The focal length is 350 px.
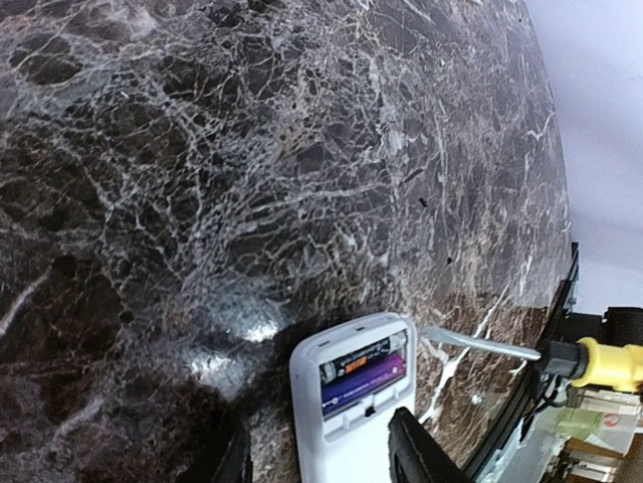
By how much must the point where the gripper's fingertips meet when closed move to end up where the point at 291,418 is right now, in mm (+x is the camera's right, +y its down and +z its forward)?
(-10, 9, 20)

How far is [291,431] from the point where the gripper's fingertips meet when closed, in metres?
0.027

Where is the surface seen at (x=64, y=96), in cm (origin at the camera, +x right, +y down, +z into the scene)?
(-6.2, -3.7, 6.6)

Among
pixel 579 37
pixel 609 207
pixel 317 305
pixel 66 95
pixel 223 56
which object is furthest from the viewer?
pixel 609 207

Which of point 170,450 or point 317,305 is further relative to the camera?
point 317,305

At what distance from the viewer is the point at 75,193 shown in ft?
0.230

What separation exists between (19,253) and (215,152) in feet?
0.197

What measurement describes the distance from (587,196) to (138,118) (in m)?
0.602

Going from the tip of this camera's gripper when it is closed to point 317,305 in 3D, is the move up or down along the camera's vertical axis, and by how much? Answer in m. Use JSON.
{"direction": "up", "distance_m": 0.032}

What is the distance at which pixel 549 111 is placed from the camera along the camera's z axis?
0.354 m

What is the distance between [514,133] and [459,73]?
10.4 centimetres

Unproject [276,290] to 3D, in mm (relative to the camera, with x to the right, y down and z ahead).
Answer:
(-11, 15, 108)

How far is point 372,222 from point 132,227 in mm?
89

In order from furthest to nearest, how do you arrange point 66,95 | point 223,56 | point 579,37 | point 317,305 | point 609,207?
1. point 609,207
2. point 579,37
3. point 317,305
4. point 223,56
5. point 66,95

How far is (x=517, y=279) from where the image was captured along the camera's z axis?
0.832ft

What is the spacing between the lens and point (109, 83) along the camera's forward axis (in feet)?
0.238

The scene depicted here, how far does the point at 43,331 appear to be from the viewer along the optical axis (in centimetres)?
6.5

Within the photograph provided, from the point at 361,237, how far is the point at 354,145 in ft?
0.116

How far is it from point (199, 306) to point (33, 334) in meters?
0.047

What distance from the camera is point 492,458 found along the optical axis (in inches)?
10.28

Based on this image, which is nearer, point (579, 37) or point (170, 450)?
point (170, 450)

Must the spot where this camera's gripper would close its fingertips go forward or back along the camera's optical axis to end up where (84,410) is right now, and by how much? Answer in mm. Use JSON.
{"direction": "back", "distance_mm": 22}

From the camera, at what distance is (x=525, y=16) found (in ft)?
1.092

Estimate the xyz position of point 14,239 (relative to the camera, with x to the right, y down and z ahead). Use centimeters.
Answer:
(-7.1, -0.1, 6.0)

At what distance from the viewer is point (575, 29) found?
0.339m

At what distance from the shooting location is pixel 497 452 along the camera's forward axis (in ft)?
0.876
